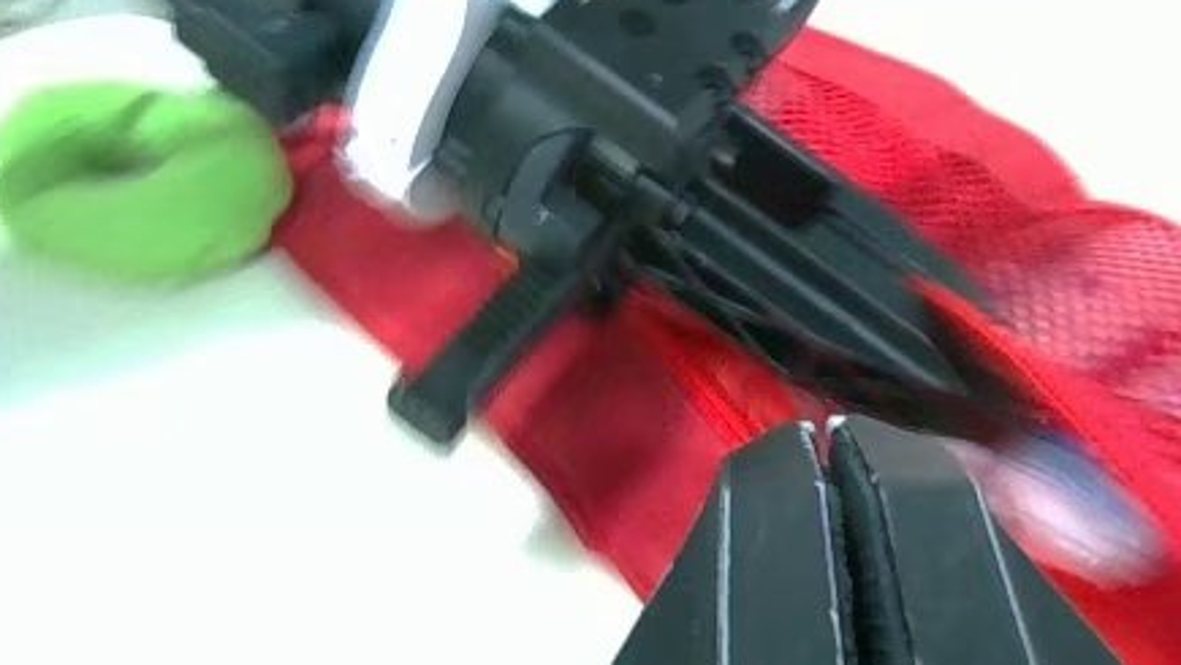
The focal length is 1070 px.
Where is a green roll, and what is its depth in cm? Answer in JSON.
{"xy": [139, 183], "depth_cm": 23.2}
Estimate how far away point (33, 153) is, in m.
0.23
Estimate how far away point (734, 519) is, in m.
0.07
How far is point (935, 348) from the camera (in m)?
0.18
